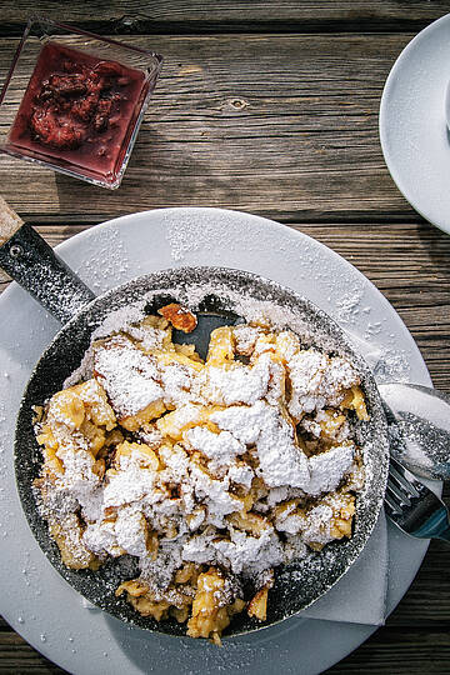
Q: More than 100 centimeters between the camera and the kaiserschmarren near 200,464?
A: No
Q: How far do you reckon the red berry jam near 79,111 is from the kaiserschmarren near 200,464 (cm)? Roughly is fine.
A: It's about 26 centimeters.
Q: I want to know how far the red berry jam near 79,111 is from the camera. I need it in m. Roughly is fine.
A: Maybe 0.69 meters.
